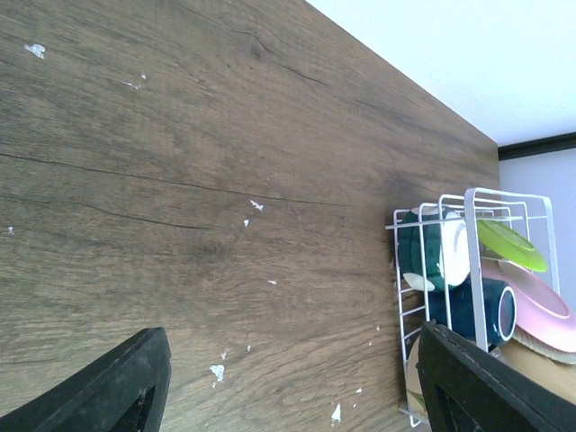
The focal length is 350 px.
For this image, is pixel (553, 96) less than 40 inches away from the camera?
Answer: yes
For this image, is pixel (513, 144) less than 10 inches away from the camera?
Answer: no
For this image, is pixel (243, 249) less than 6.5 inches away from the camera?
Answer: no
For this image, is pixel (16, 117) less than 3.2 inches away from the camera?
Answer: no
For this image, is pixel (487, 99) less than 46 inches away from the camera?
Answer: yes
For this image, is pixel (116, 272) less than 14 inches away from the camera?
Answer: yes
